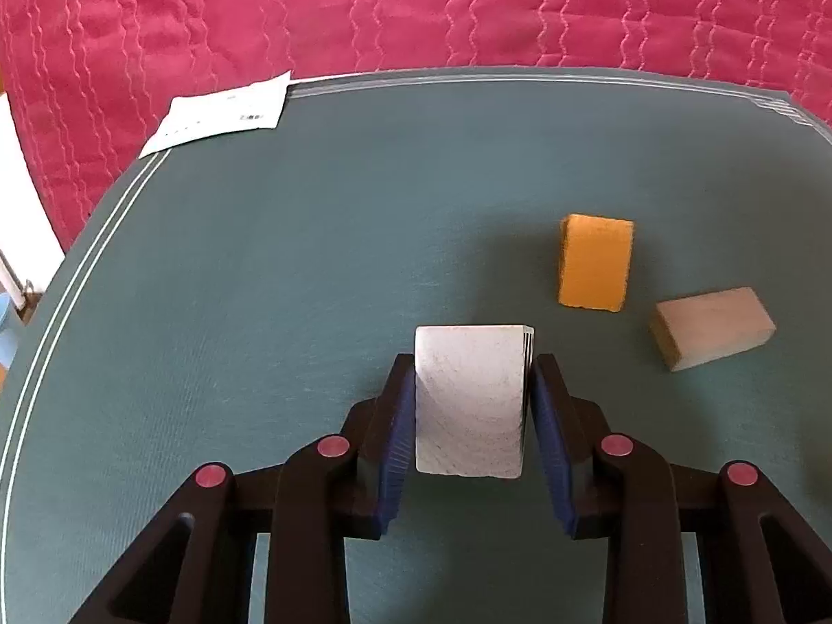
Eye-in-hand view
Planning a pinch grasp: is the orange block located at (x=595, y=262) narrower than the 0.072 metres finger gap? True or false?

true

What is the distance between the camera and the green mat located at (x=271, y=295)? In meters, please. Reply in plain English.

The camera is 0.189 metres from the green mat located at (x=271, y=295).

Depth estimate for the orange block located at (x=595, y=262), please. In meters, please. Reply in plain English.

About 0.186 metres.

